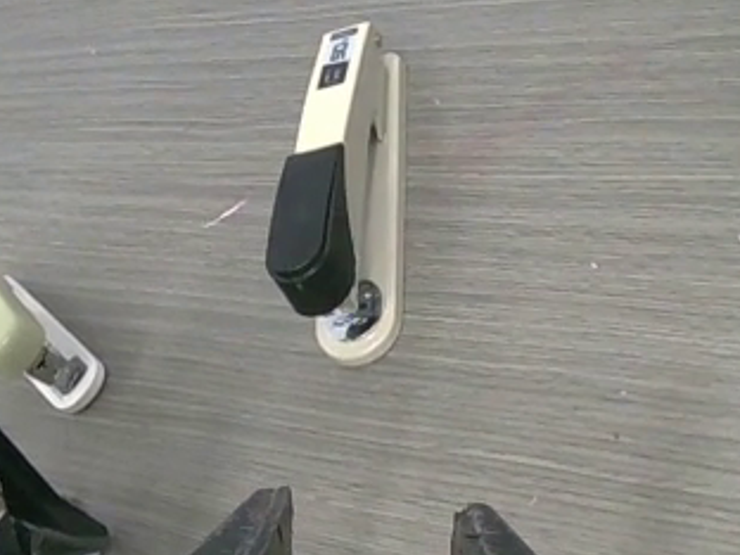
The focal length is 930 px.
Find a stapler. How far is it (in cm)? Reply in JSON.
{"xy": [337, 217], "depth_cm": 34.3}
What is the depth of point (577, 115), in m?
0.379
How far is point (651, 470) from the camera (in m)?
0.315
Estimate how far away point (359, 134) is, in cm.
37.7
